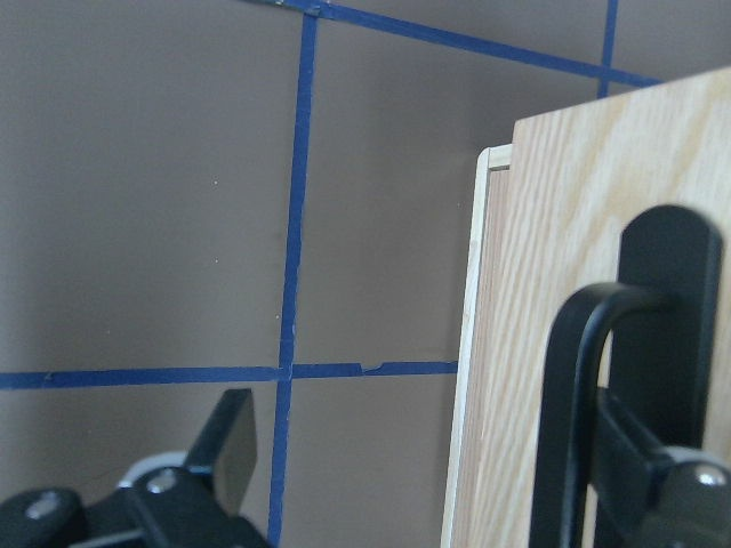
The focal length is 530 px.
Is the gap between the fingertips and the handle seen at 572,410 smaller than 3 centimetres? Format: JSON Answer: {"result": false}
